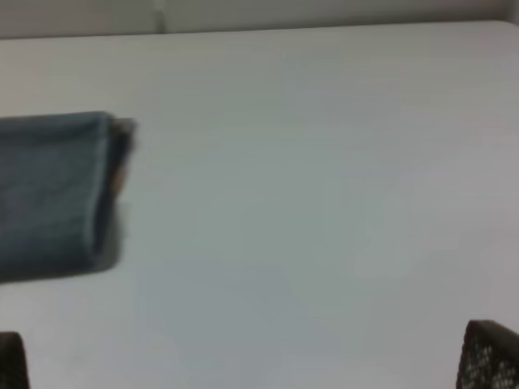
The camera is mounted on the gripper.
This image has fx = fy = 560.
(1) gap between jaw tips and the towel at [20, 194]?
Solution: About 0.412 m straight-line.
